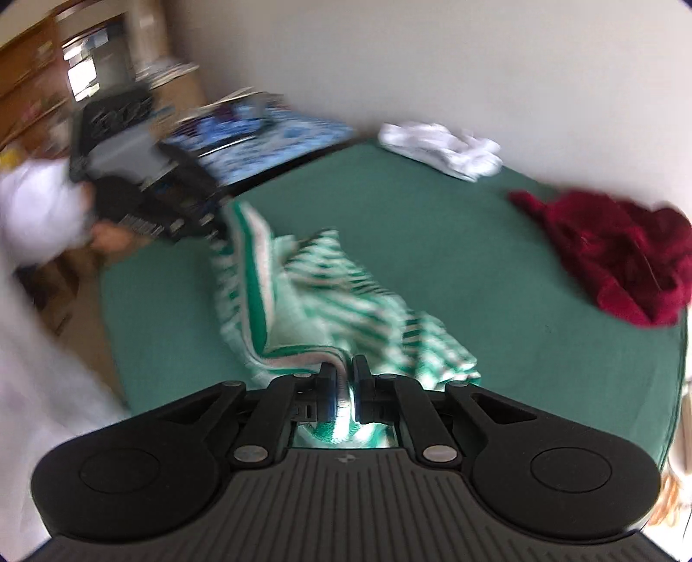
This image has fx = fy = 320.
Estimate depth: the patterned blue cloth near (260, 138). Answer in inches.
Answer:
34.0 inches
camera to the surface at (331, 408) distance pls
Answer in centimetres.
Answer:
9.6 centimetres
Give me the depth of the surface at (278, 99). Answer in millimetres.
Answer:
1082 millimetres
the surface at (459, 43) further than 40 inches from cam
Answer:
No
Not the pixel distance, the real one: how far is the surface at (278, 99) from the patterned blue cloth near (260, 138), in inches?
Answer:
13.6 inches
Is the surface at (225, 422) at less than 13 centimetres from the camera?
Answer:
Yes
